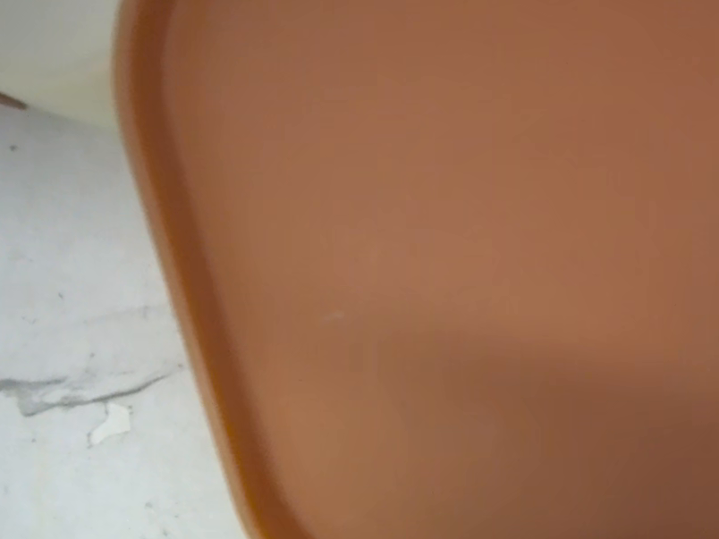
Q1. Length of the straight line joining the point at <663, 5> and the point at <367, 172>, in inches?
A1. about 1.8 in

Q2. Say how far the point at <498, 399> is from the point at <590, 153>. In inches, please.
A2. about 1.4 in

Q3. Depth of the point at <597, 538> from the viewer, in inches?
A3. about 3.2 in

